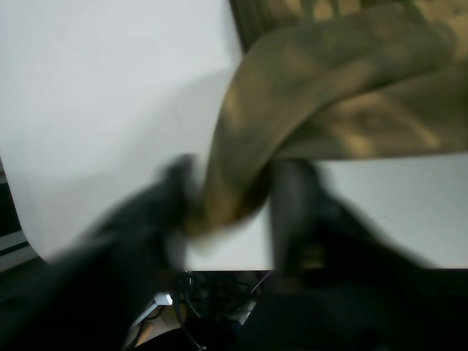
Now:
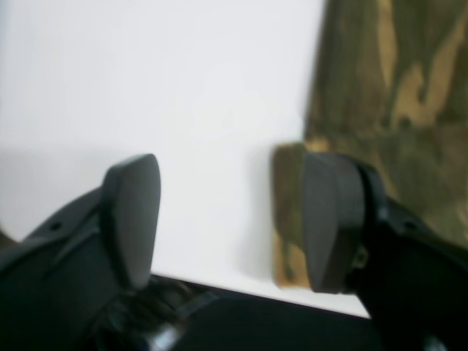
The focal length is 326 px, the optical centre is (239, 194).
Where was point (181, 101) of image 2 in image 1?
[135, 114]
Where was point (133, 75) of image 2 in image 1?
[92, 103]
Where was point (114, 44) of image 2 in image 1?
[69, 81]
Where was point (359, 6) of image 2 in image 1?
out of view
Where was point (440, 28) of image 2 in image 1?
out of view
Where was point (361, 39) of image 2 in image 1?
out of view
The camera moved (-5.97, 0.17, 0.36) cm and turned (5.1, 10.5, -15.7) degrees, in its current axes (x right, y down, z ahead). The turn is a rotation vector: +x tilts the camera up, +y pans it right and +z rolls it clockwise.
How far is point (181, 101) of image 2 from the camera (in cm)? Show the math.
Same point in image 1: (135, 114)
Lens distortion: small
Without the rotation = (135, 114) rotated by (-5.1, -10.5, 15.7) degrees = (92, 105)
Shift in x = 92 - 181 = -89 px
Pixels from centre = 92 - 239 = -147 px
Depth = (focal length * move right - pixels from centre * move ahead) / shift = (326 * (-5.97) - (-147) * 0.36) / (-89) = (-1946.22 - (-52.92)) / (-89) = -1893.3 / (-89) = 21.3 cm
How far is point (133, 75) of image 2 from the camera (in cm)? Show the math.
Same point in image 1: (92, 103)
Lens distortion: small
Without the rotation = (92, 103) rotated by (-5.1, -10.5, 15.7) degrees = (49, 79)
Shift in x = 49 - 133 = -84 px
Pixels from centre = 49 - 239 = -190 px
Depth = (focal length * move right - pixels from centre * move ahead) / shift = (326 * (-5.97) - (-190) * 0.36) / (-84) = (-1946.22 - (-68.4)) / (-84) = -1877.82 / (-84) = 22.4 cm
